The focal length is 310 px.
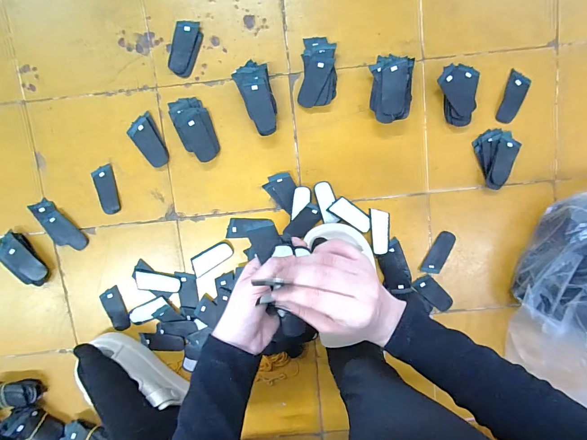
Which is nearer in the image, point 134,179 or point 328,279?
point 328,279

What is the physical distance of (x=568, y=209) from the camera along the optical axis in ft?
1.49

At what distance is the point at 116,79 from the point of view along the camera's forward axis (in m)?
0.45

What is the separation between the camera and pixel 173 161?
1.550 ft

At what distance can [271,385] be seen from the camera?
521mm

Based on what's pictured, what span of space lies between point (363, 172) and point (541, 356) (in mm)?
403

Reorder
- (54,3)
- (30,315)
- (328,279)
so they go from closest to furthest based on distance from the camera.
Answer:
(328,279)
(54,3)
(30,315)

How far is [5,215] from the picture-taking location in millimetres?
576

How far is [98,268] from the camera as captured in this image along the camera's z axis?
1.621 ft

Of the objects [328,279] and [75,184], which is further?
[75,184]

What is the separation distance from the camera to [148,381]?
46.9cm

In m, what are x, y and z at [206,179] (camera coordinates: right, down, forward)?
(-0.135, -0.062, 0.479)

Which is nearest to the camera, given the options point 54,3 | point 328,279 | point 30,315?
point 328,279

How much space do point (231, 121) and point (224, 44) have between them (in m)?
0.11

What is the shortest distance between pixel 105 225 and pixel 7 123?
0.29 metres

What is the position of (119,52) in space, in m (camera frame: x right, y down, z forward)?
(-0.251, -0.242, 0.446)

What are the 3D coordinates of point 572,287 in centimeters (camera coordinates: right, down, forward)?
(41.5, 10.0, 46.1)

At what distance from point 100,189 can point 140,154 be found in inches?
3.30

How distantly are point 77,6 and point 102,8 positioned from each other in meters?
0.03

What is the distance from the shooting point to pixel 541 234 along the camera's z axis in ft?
1.54

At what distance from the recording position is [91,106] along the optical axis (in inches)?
17.93

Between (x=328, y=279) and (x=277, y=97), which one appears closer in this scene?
(x=328, y=279)

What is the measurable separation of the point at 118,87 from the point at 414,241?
508 millimetres
